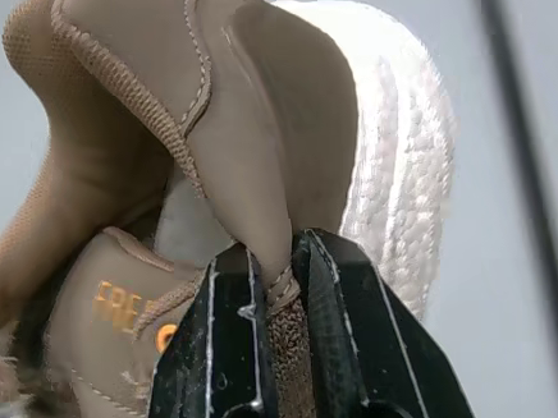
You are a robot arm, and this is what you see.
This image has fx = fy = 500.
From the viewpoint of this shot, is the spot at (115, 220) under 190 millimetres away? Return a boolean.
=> true
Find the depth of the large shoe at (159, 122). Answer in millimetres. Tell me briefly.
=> The large shoe at (159, 122) is at a depth of 98 millimetres.
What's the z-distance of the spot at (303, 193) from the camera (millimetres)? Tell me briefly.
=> Seen from the camera, the spot at (303, 193) lies at a depth of 108 millimetres.
